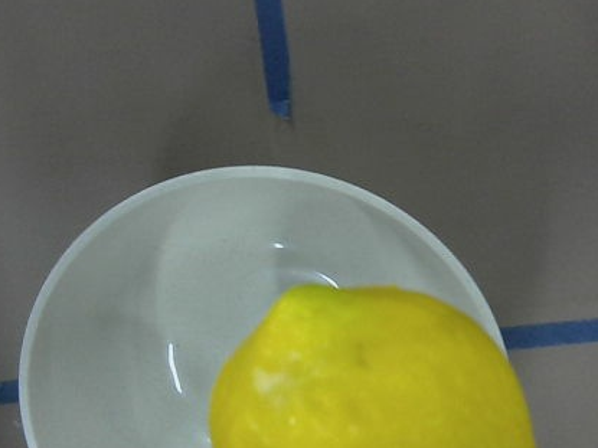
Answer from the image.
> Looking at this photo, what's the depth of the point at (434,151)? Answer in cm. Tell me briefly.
Looks like 25.3 centimeters.
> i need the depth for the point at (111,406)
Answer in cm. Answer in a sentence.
It's roughly 23.9 centimeters from the lens.
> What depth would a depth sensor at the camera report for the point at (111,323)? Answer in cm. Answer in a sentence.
I'd say 23.8 centimeters.
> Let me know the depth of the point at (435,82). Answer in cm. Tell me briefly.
Roughly 24.9 centimeters from the viewpoint.
